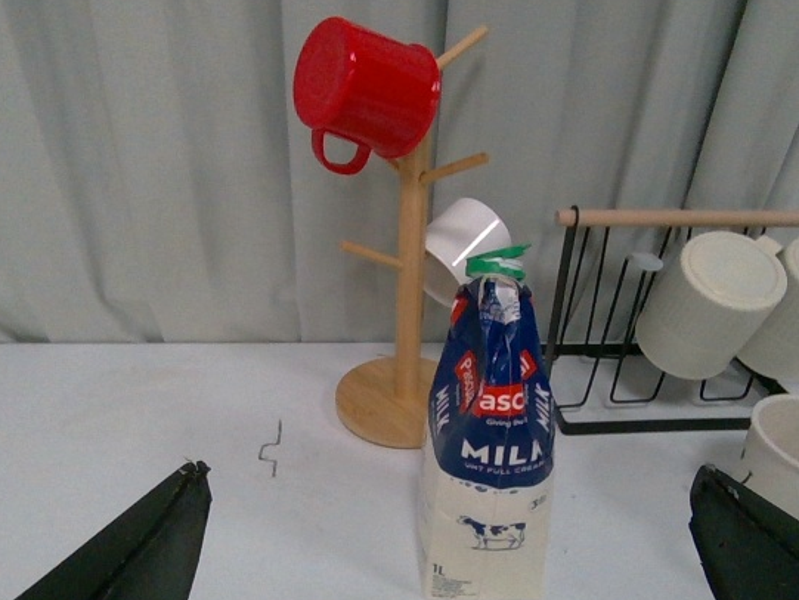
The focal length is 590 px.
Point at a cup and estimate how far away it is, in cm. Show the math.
Location: (367, 87)
Endpoints: (294, 79), (429, 126)
Span in pixels = √((429 - 294)² + (126 - 79)²) = 143 px
Actual span ≈ 9.1 cm
Distance from the camera = focal length × actual span / span in pixels = 590 × 9.1 / 143 = 37.5 cm
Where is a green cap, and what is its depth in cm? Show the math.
Location: (501, 262)
Endpoints: (469, 257), (521, 262)
Span in pixels = √((521 - 469)² + (262 - 257)²) = 52 px
Actual span ≈ 2.6 cm
Distance from the camera = focal length × actual span / span in pixels = 590 × 2.6 / 52 = 29.5 cm
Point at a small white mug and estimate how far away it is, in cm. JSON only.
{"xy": [468, 228], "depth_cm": 47.4}
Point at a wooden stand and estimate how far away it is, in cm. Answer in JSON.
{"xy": [383, 393], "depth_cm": 53.1}
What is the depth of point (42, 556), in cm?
39.3
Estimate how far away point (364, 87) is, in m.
0.344
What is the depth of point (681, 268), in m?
0.431
